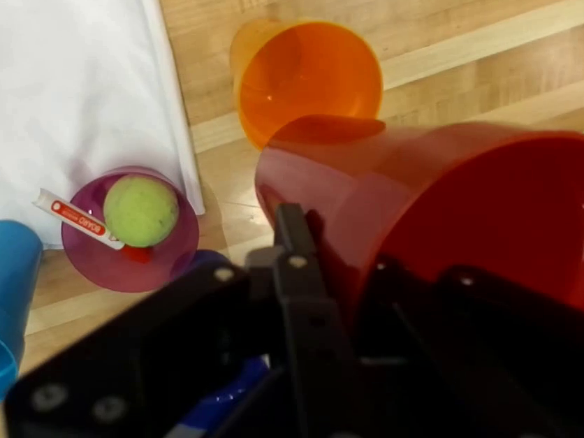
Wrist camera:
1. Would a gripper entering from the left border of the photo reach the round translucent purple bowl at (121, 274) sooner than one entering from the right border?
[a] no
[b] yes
b
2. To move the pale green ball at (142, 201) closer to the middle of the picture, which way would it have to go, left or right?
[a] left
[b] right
b
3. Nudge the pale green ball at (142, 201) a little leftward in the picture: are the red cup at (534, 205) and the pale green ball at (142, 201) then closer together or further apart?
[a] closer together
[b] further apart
b
